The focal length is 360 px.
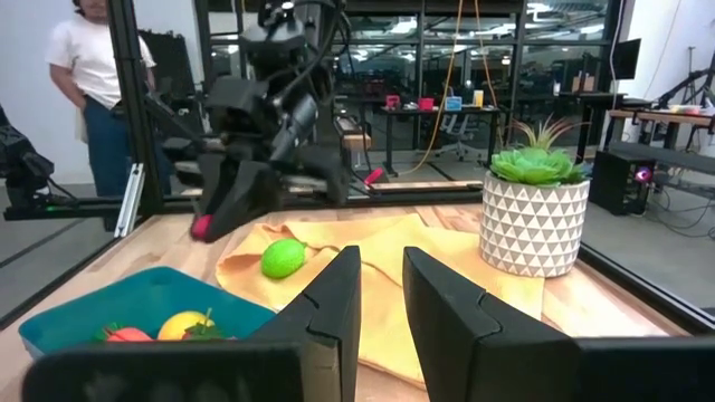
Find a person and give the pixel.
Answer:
(96,91)

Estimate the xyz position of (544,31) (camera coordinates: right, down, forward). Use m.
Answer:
(2.298, -2.052, 4.392)

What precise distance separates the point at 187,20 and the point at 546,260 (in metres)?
4.70

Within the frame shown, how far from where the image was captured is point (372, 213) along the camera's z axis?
732 mm

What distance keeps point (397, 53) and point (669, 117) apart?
9.186 ft

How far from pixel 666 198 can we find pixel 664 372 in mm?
4518

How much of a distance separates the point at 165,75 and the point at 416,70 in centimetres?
283.4

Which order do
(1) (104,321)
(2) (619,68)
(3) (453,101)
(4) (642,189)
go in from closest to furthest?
(1) (104,321)
(4) (642,189)
(2) (619,68)
(3) (453,101)

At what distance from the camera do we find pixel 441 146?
490.0cm

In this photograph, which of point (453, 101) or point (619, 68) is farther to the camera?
point (453, 101)

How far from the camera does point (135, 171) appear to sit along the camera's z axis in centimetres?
69.7

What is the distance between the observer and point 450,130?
4.85 meters

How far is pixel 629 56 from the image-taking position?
3.47 m

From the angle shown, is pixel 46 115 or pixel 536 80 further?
pixel 536 80

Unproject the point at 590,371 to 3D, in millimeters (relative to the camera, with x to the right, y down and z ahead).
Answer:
(24, 17, 37)

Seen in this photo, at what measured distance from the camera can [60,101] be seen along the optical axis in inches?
133.41

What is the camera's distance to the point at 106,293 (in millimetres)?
346

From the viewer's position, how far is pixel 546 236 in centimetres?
45.5
